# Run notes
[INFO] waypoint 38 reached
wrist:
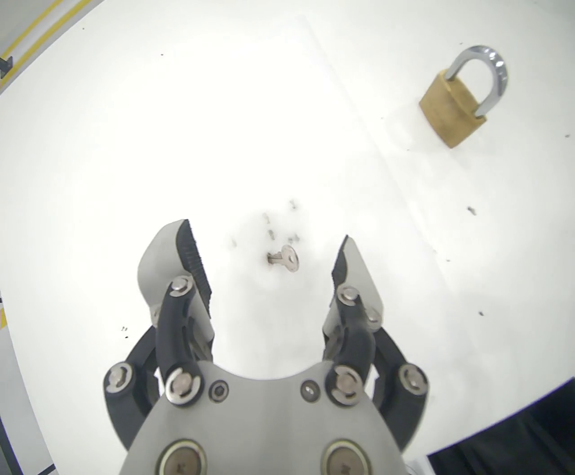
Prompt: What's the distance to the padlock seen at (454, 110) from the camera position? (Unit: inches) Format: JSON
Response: {"result_in": 5.2}

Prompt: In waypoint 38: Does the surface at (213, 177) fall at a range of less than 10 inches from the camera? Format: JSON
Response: {"result": true}

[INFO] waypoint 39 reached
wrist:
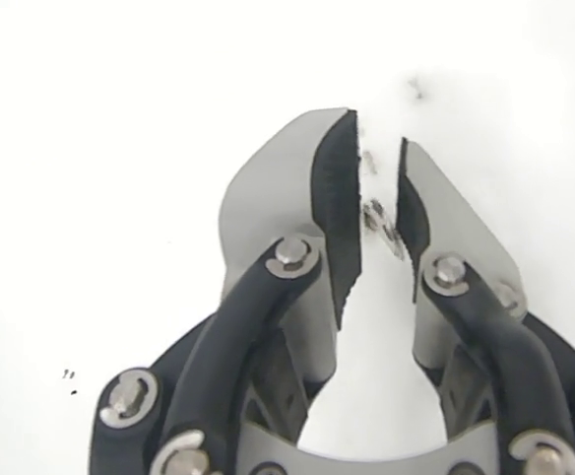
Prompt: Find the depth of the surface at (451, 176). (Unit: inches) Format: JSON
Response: {"result_in": 5.7}

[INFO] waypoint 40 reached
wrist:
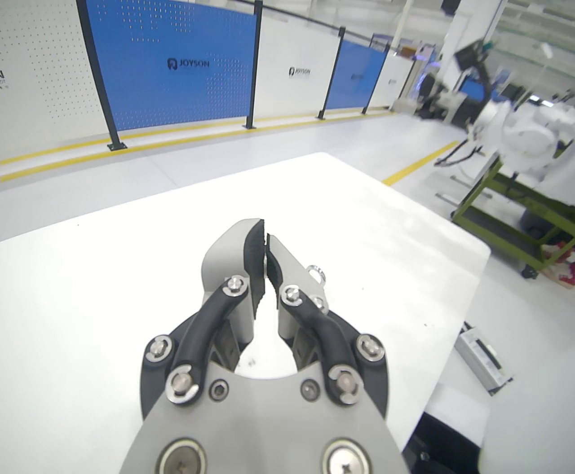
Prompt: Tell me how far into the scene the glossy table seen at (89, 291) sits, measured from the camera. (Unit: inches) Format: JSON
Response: {"result_in": 11.8}

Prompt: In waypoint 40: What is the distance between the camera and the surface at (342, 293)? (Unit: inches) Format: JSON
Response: {"result_in": 14.4}

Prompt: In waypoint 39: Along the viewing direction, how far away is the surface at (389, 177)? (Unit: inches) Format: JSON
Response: {"result_in": 6.1}

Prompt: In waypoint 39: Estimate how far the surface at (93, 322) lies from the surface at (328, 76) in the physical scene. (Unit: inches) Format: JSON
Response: {"result_in": 5.6}

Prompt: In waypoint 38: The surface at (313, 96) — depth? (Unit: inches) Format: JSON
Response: {"result_in": 7.0}

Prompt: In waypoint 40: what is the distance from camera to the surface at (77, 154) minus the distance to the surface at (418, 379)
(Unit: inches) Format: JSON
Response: {"result_in": 50.4}

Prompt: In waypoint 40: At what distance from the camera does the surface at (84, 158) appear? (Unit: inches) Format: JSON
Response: {"result_in": 60.5}

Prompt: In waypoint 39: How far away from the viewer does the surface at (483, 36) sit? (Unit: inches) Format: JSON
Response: {"result_in": 5.4}

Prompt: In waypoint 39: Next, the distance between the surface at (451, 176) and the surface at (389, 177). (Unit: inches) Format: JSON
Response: {"result_in": 0.8}

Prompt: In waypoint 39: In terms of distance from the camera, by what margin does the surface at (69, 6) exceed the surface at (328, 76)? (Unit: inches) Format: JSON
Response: {"result_in": 2.0}

